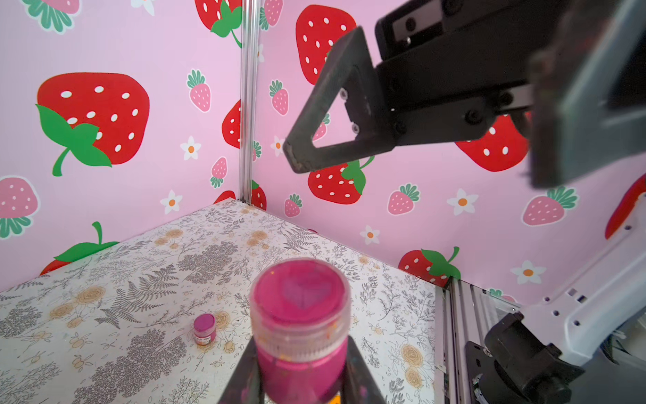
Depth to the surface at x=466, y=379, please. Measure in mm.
388
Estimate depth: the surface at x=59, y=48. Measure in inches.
14.2
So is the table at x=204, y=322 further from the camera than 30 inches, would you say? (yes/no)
no
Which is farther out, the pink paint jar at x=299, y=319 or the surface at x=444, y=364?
surface at x=444, y=364
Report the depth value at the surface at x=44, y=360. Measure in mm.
293
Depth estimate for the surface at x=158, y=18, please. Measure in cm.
47.0
